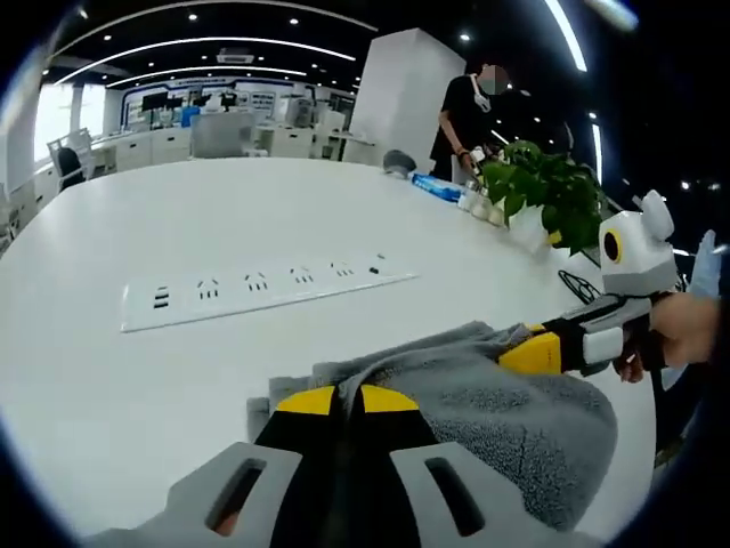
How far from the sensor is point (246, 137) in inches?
69.55

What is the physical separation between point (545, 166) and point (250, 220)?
639 millimetres

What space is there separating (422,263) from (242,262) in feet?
0.690

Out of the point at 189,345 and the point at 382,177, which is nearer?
the point at 189,345

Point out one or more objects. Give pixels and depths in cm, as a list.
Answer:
- white power strip (268,285): 19.9 cm
- green potted plant (545,194): 39.9 cm
- person (470,113): 112.5 cm
- grey towel (502,417): 10.3 cm
- white worktop (171,227): 23.5 cm

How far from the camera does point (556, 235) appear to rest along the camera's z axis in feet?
1.382

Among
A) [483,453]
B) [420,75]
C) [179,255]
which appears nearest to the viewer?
[483,453]

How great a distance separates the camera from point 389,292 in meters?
0.230

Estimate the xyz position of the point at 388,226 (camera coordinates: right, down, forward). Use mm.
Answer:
(52, -80, 369)

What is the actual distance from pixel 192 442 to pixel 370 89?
372.9 centimetres

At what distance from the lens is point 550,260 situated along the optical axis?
52.4 centimetres

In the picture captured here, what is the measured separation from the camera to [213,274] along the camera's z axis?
192mm

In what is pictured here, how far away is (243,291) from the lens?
0.186 metres

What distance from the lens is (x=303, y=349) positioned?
0.157 metres

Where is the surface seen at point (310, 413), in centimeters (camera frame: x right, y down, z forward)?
(-1.7, 5.1, 8.0)

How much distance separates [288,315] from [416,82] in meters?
3.304

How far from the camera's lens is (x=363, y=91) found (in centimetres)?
274.2

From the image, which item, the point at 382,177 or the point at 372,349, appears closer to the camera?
the point at 372,349
